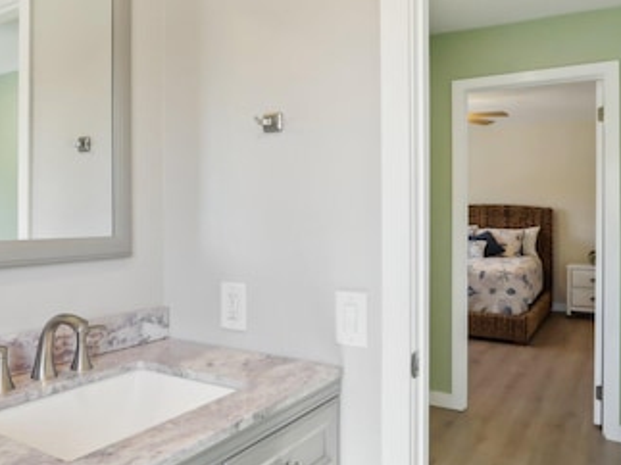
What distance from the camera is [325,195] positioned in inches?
54.4

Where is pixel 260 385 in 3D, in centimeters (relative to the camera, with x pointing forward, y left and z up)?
(122, 12, -33)

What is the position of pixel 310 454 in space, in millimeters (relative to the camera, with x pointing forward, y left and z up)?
(1261, 9, -492)

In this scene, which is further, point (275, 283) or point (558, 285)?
point (558, 285)

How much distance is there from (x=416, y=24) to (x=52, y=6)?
89 cm

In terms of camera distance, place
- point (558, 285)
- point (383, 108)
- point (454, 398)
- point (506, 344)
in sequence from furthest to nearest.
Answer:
point (558, 285)
point (506, 344)
point (454, 398)
point (383, 108)

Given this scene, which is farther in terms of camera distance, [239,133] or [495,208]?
[495,208]

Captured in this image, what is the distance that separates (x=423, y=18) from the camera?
1.31 m

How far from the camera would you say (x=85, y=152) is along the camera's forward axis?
1404mm

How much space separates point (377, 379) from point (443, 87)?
295cm

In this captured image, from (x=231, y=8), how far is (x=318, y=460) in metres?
1.17

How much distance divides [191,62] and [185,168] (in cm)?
30

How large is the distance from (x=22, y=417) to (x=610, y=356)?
331 centimetres

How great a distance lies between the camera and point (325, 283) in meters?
1.39

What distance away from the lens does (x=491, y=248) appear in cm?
684

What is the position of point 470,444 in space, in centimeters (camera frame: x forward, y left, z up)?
(327, -85, -117)

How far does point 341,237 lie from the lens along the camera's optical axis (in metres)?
1.37

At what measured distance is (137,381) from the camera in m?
1.34

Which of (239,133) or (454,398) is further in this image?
(454,398)

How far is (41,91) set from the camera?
1301mm

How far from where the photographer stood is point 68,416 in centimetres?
117

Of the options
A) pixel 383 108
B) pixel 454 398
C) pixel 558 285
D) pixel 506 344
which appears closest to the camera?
pixel 383 108

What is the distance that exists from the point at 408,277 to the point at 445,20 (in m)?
2.76
